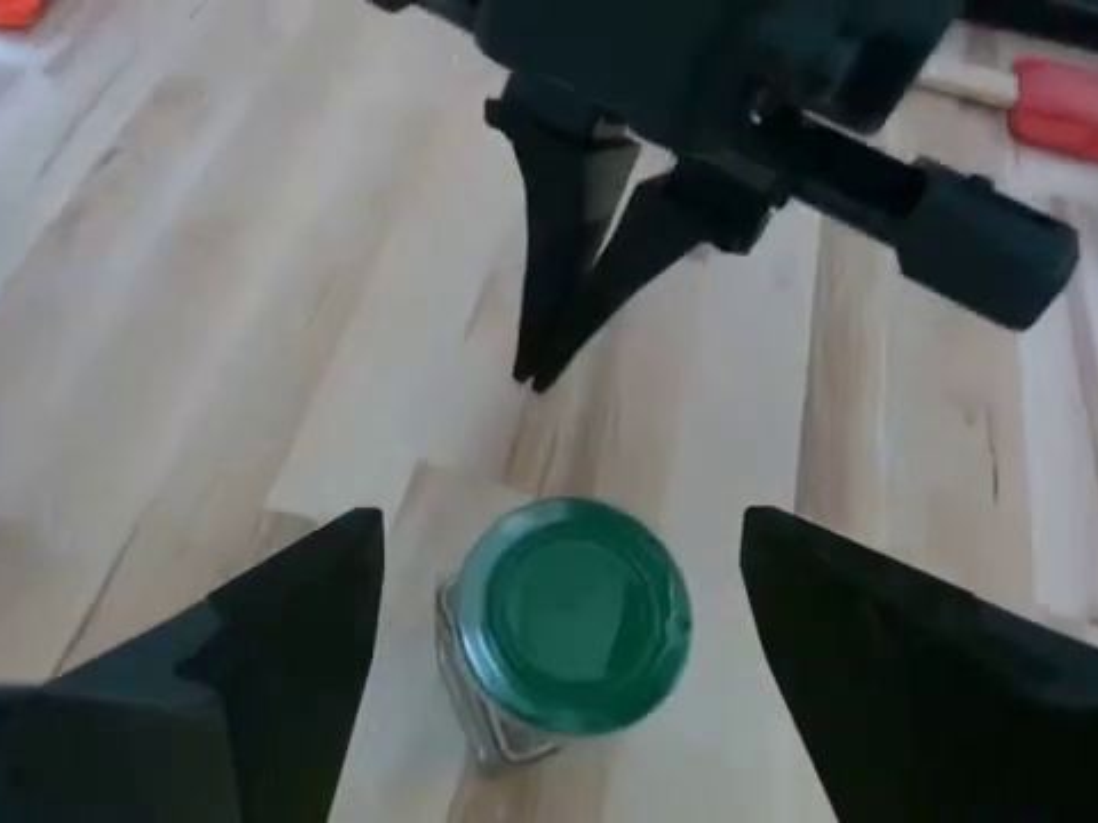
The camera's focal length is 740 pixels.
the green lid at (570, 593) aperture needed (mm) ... 43
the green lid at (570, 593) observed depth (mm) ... 140
